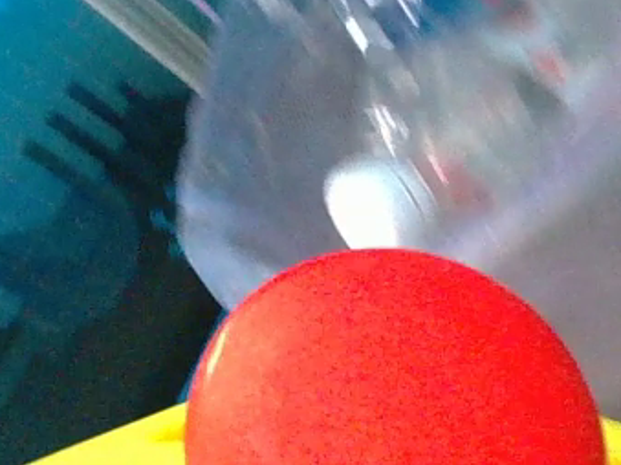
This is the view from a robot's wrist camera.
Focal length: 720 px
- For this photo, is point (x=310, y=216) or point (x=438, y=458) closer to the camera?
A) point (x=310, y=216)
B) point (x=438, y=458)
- B
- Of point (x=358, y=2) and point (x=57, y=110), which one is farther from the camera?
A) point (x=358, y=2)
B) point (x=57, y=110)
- B
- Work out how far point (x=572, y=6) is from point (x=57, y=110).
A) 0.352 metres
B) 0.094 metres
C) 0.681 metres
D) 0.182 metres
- C
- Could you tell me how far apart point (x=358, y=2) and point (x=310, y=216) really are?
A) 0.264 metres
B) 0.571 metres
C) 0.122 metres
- C
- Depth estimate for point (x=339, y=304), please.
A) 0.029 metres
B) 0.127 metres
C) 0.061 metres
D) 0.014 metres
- C
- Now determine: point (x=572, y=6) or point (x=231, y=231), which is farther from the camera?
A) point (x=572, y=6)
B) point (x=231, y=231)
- B
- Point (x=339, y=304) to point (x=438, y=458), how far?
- 0.015 metres
